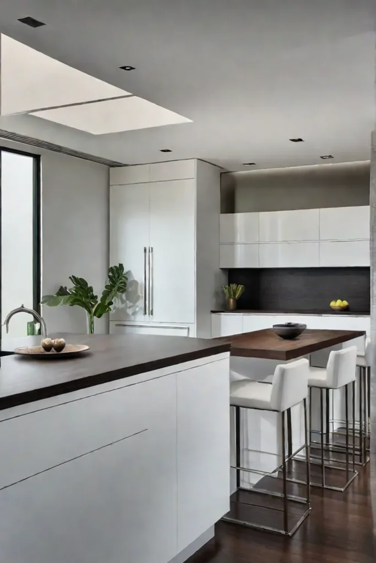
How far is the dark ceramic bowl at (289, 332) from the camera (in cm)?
392.6
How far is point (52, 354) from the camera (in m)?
2.504
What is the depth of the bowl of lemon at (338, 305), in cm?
626.2
